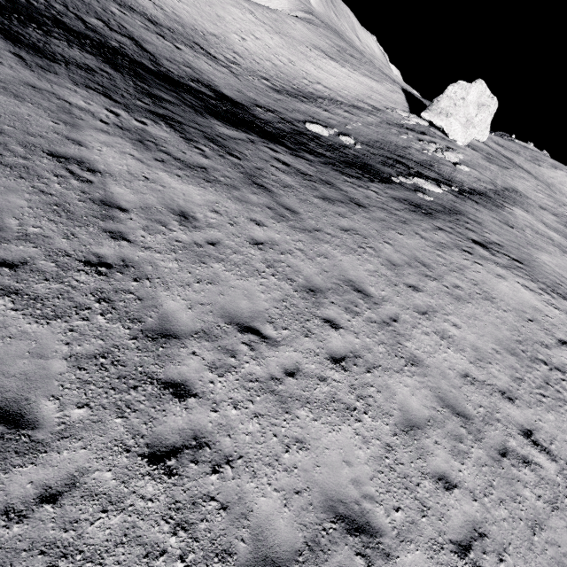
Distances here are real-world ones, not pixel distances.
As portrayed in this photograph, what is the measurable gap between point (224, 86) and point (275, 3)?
83.1 metres

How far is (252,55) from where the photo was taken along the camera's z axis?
3234cm

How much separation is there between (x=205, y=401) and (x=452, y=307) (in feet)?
29.7

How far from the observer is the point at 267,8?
45375 mm

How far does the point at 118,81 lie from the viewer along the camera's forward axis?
12.7 m

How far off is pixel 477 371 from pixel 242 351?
7.34 metres

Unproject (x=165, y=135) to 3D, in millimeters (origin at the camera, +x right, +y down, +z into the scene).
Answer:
(-4586, -5719, 10992)

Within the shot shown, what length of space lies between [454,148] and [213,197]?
33.7 meters

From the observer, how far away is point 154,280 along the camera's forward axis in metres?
6.47

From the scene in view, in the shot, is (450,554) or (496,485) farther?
(496,485)

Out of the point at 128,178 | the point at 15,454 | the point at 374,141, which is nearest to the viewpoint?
the point at 15,454

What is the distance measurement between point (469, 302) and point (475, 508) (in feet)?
22.8

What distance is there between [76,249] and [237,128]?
11.7m

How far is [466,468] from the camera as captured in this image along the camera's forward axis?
648cm

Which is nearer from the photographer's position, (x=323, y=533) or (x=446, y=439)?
(x=323, y=533)

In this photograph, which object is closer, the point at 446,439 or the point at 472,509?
the point at 472,509

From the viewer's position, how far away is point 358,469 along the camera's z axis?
5.55m

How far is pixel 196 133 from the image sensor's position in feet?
40.3

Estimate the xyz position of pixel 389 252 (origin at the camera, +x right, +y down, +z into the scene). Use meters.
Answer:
(4.16, -1.24, 11.15)

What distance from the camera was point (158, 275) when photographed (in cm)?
660

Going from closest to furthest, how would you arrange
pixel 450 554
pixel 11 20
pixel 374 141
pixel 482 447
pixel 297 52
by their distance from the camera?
pixel 450 554 < pixel 482 447 < pixel 11 20 < pixel 374 141 < pixel 297 52

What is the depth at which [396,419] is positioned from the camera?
21.5 ft

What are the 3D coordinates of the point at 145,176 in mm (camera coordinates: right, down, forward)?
(-4256, -3298, 8758)
